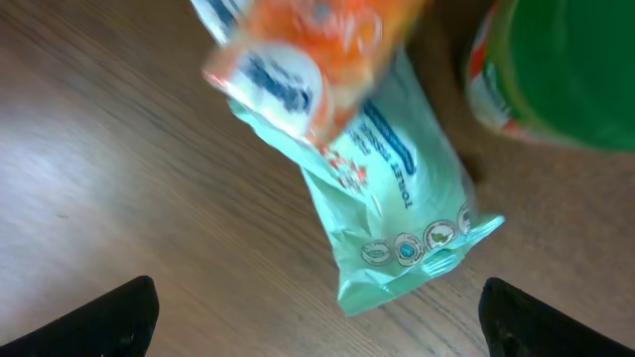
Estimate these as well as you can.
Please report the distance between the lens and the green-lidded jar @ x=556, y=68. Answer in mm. 77 millimeters
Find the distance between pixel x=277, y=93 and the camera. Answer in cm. 11.3 centimeters
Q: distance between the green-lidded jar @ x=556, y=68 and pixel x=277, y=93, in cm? 8.0 centimeters
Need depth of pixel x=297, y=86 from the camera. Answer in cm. 11.1 centimeters
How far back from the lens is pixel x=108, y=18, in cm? 17.6 centimeters
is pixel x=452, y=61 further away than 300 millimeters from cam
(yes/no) no
